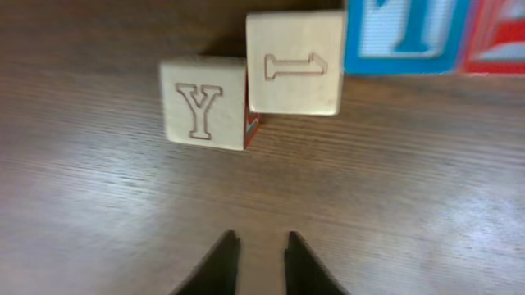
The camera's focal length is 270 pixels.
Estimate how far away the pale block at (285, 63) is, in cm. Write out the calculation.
Real span ≈ 3.1 cm
Edges: (248, 63), (341, 63)
Span in the image = 341 - 248 = 93 px
Distance from the camera = focal length * real span / span in the image = 270 * 3.1 / 93 = 9.0 cm
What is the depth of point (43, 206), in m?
0.181
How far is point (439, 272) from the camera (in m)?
0.138
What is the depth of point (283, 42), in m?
0.086
